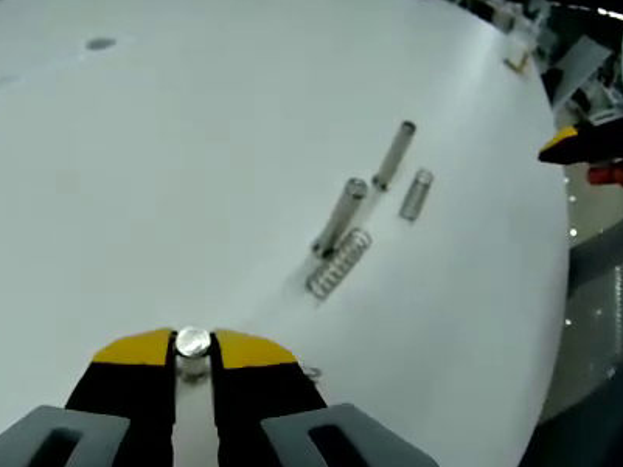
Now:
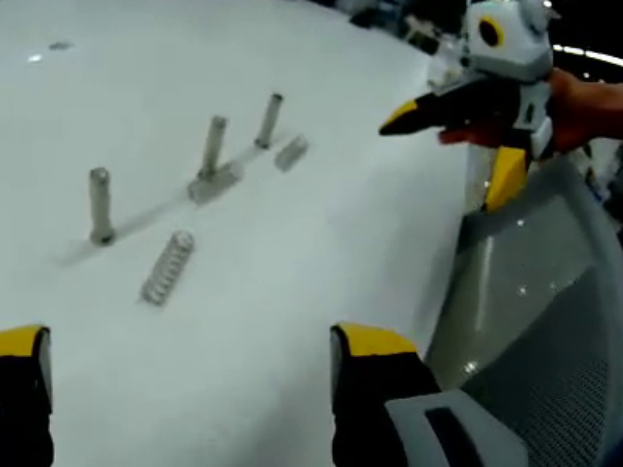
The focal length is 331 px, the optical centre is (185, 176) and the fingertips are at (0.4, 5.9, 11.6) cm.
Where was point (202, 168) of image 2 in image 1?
[321, 241]
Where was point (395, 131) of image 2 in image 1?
[550, 159]
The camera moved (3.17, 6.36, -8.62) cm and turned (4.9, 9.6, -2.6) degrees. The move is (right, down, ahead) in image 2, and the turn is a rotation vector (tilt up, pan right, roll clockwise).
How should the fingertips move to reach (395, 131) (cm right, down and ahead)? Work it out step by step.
Match in image 1: (550, 159)
Lens distortion: too large to triangulate
Depth ≈ 25.9 cm
Right of the camera ≈ 19.4 cm
Down from the camera ≈ -4.2 cm
From the fingertips = (right, down, depth) - fingertips = (19.4, -4.2, 25.9) - (0.4, 5.9, 11.6) = (19.0, -10.1, 14.3) cm
Between the fingers? no
